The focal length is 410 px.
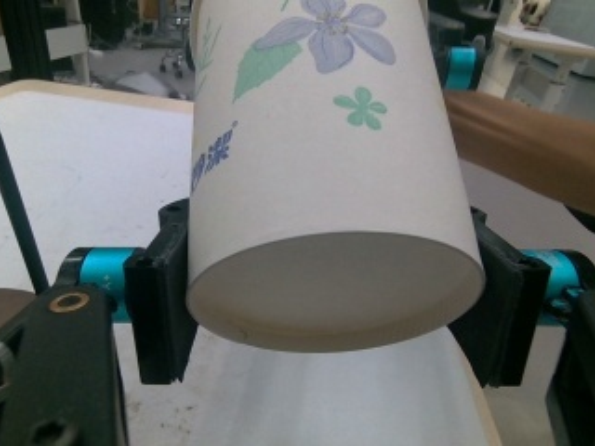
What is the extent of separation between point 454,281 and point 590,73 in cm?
659.3

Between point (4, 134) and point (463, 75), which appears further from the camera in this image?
point (4, 134)

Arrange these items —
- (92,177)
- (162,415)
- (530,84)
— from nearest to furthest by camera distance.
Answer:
(162,415) → (92,177) → (530,84)

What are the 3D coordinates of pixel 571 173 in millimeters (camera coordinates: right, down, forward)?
(206, -37, 310)

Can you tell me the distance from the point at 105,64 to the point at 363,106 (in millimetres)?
3433

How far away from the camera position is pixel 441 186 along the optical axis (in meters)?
0.07

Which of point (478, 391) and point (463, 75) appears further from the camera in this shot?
point (478, 391)

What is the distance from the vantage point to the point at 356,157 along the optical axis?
0.195 feet

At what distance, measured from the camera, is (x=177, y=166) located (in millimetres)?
403

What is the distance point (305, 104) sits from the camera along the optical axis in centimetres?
6.2

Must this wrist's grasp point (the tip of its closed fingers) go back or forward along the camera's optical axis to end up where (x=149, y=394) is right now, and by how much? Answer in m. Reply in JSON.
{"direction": "forward", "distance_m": 0.076}

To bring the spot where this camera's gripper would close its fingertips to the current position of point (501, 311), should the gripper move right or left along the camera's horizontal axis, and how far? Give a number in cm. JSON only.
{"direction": "right", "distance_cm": 3.1}

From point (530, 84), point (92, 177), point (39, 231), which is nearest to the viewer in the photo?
point (39, 231)

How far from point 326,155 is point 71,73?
2953mm

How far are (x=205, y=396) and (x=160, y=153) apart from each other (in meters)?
0.30

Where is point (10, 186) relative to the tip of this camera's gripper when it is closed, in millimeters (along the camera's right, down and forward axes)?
(-118, -22, 39)

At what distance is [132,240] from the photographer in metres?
0.29

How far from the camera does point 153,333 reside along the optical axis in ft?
0.24

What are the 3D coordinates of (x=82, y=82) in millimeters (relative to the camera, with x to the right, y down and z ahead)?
(-1349, -883, 2469)

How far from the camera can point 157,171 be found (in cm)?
38.6

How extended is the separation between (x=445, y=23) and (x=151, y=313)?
0.17 meters

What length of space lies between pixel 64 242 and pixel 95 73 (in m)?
2.89

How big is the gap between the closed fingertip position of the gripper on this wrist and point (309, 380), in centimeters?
12.3

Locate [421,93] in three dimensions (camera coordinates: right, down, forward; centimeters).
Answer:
(2.1, -2.2, 6.9)

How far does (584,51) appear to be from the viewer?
2526 mm

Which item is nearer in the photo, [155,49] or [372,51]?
[372,51]

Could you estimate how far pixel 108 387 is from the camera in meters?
0.05
